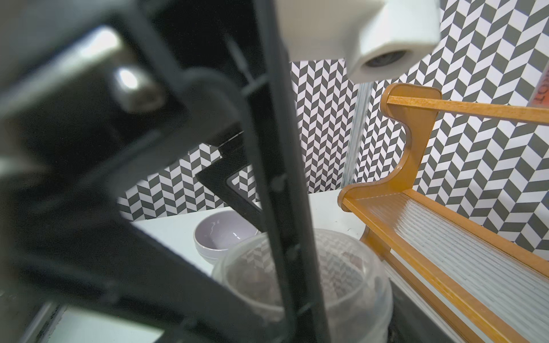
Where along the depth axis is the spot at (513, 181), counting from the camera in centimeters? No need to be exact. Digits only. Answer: 36
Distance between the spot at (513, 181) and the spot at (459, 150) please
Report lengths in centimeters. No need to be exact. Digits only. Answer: 11
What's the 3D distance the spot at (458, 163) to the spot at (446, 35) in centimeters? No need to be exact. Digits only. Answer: 27
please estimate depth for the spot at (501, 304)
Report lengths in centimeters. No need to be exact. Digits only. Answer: 15
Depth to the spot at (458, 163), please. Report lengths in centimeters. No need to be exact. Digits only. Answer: 44
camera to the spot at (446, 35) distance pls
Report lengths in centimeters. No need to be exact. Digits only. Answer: 43
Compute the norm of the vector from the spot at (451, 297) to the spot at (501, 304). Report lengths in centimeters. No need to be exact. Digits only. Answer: 4
